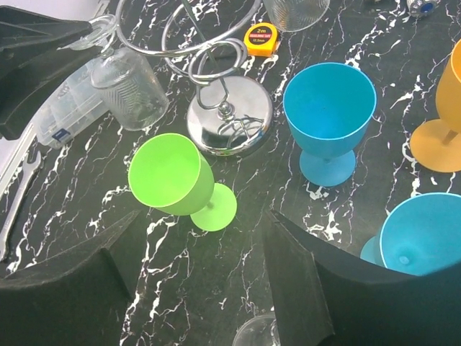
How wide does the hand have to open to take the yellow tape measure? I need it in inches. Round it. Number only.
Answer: 2
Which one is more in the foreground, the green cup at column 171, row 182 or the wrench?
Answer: green cup
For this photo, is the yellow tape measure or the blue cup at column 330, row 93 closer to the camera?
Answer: blue cup
